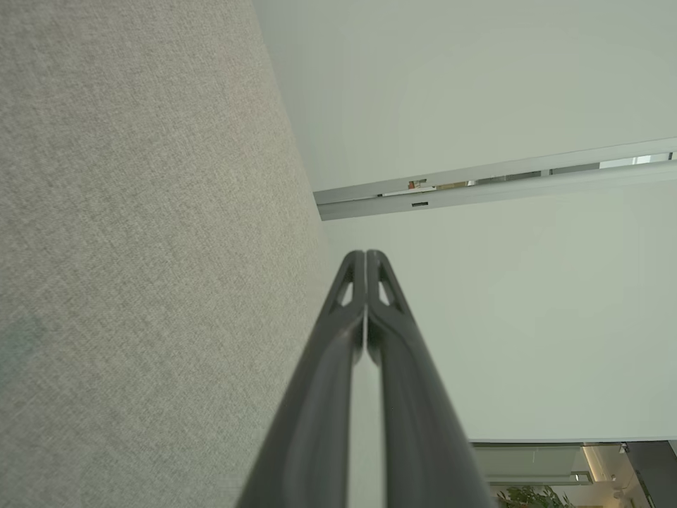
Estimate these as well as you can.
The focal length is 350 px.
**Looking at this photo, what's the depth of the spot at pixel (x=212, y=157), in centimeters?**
I'd say 24.2 cm.

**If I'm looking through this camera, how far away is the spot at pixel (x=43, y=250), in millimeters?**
Roughly 136 mm from the viewpoint.

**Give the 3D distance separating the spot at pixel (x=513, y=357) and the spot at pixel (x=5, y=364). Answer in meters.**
Straight line: 1.028 m.

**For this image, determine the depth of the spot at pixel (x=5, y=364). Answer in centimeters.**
Around 12.3 cm.

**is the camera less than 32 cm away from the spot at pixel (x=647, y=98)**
no

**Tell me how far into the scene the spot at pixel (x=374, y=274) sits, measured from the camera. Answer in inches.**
The camera is 3.6 in from the spot at pixel (x=374, y=274).

